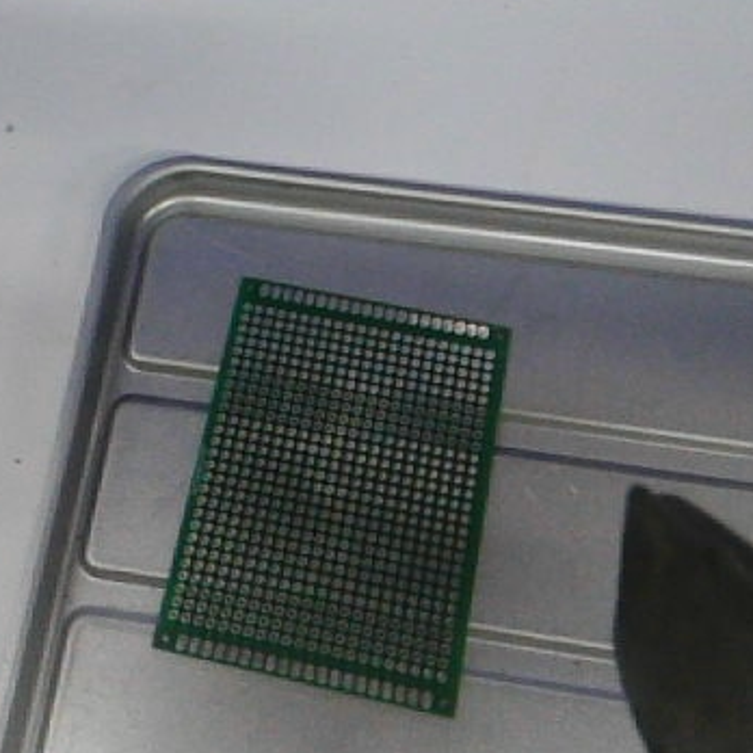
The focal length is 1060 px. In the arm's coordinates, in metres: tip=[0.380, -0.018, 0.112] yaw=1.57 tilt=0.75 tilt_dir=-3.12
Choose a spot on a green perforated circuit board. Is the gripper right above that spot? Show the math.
Green perforated circuit board: pixel (329, 537)
Going straight down, the gripper lands at: (310, 655)
Offset right in the picture: about 0.005 m
Offset up in the picture: about 0.022 m
Picture right, in the arm's axes = (cos(yaw), sin(yaw)) = (cos(1.57), sin(1.57)) = (0.001, 1.000)
Picture up, in the arm's axes = (-sin(yaw), cos(yaw)) = (-1.000, 0.001)
Move = offset right * picture right + offset up * picture up = 0.005 * (0.001, 1.000) + 0.022 * (-1.000, 0.001) = (-0.022, 0.005) m
Target = tip + move = (0.380, -0.018) + (-0.022, 0.005) = (0.358, -0.013) m
Distance to move = sqrt((-0.022)^2 + 0.005^2) = 0.023 m
Lined up (within 0.02 m)? 0.023 >= 0.02, so no
